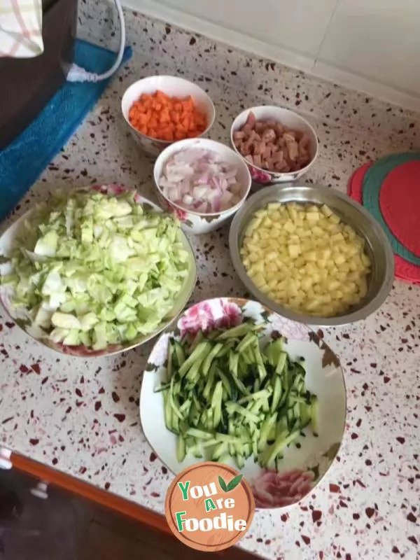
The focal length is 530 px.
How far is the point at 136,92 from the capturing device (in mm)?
978

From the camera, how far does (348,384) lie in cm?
81

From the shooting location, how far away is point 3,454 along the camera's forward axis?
69cm

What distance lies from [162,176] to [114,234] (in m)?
0.20

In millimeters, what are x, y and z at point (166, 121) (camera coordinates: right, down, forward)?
(-79, -290, 961)

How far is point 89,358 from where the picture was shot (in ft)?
2.49

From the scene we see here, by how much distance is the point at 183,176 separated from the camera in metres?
0.89

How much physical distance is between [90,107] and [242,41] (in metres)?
0.33

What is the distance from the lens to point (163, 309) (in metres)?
0.74

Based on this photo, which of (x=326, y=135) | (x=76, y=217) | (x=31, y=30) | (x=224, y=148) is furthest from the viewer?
(x=326, y=135)

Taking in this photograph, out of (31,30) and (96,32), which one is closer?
(31,30)

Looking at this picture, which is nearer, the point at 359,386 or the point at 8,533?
the point at 359,386

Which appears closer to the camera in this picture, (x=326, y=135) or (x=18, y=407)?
(x=18, y=407)

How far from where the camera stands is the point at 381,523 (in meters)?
0.70

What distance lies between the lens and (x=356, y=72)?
3.39 ft

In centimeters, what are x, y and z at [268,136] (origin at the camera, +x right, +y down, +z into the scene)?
(11, -26, 96)

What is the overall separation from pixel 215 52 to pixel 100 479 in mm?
823

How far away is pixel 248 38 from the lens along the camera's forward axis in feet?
3.39

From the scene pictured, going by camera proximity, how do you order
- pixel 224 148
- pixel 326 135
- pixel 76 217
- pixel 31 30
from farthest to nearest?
pixel 326 135, pixel 224 148, pixel 76 217, pixel 31 30

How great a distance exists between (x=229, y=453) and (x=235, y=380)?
0.10 m

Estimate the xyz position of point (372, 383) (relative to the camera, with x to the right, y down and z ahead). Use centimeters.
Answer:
(25, 16, 81)

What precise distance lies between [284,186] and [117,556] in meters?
0.78

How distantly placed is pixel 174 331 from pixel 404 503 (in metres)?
0.39
